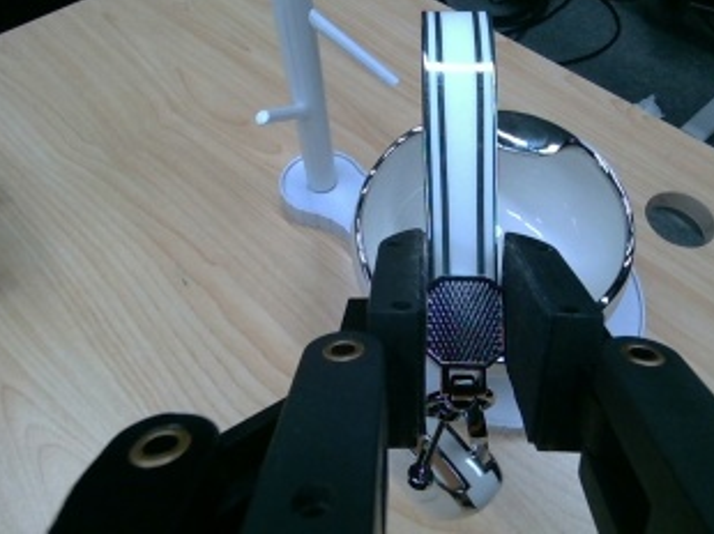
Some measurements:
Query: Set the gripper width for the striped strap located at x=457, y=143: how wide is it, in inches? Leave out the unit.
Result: 0.6
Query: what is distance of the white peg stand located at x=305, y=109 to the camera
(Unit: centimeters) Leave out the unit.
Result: 28.0
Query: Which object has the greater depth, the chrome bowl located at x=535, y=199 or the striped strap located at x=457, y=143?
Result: chrome bowl
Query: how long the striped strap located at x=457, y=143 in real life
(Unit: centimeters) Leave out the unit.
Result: 5.7
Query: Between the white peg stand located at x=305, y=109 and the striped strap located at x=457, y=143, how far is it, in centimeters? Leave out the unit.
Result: 20.1
